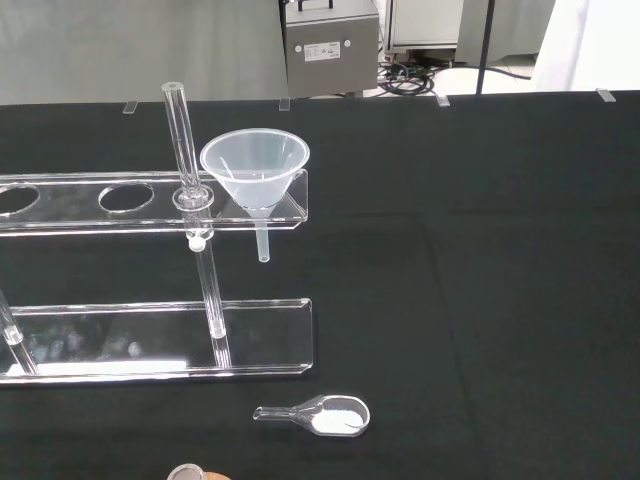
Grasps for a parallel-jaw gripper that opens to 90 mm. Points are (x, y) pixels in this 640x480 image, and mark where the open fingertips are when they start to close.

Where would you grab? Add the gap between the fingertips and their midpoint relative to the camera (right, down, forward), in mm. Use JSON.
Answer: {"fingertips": [[329, 393], [332, 451]], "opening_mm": 61, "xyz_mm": [7, 166, 564]}

